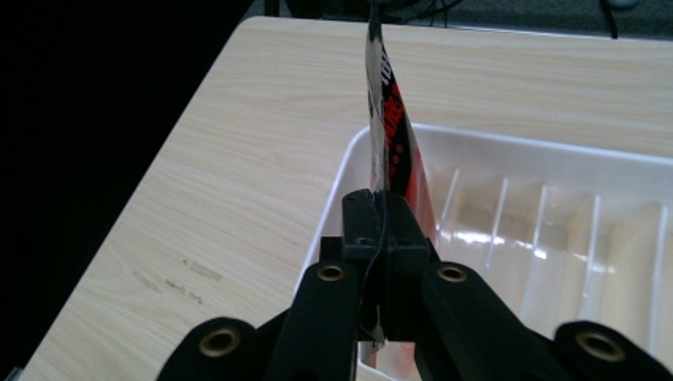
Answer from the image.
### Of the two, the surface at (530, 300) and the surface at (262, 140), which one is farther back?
The surface at (262, 140).

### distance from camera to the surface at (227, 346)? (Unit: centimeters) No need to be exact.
6 cm.

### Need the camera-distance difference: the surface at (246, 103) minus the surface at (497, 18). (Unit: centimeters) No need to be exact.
-76 cm.

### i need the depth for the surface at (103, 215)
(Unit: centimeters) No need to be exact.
42 cm.

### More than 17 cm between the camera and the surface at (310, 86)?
Yes.

